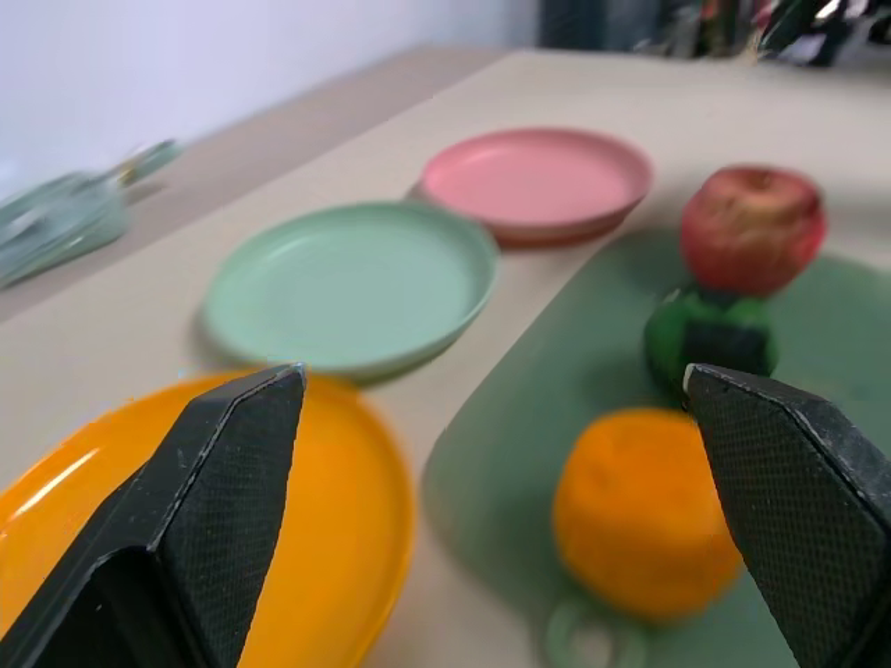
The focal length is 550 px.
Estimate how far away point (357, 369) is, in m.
0.30
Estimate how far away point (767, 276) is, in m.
0.31
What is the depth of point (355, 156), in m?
0.58
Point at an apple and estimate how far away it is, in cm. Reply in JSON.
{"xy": [753, 226], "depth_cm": 29.7}
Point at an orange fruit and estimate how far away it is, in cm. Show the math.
Position in the image: (642, 535)
Opposite edges: (604, 417), (671, 621)
Size in pixels = √((671 - 604)² + (621 - 417)²) = 215 px
Actual size ≈ 7.0 cm
Depth = focal length × actual size / size in pixels = 550 × 7.0 / 215 = 17.9 cm
